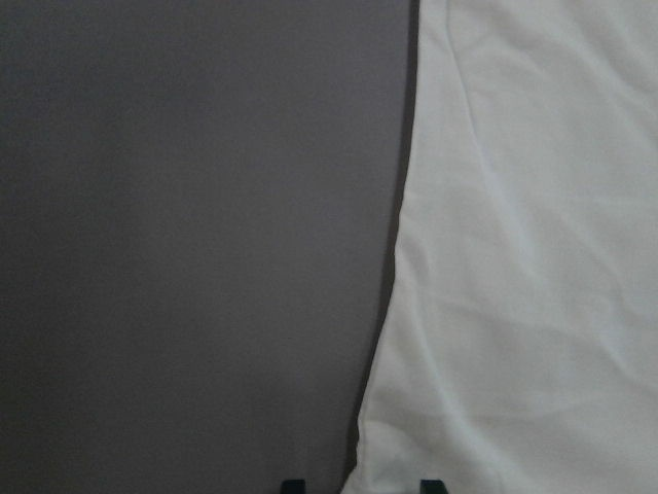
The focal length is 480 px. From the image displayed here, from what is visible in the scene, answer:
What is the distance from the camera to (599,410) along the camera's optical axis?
162mm

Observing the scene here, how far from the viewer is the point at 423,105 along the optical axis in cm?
17.0

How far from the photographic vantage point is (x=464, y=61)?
0.567 ft

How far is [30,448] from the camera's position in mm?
150

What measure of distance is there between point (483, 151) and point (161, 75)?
0.116m

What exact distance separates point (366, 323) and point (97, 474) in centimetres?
9.8

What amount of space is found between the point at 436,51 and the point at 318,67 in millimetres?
43

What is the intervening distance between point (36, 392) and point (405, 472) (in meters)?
0.121

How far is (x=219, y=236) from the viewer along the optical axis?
0.162m

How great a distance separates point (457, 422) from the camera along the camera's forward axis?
6.12 inches

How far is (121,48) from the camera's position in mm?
167

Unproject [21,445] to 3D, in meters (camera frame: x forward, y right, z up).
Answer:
(0.150, -0.098, -0.062)

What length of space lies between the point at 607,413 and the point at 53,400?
18.3 centimetres

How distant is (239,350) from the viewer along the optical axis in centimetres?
15.8

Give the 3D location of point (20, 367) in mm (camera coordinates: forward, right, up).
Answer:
(153, -99, -38)

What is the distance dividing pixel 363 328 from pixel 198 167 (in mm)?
79

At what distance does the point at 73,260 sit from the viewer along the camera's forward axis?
0.158 m

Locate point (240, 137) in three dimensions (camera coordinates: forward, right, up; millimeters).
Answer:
(166, -31, 39)
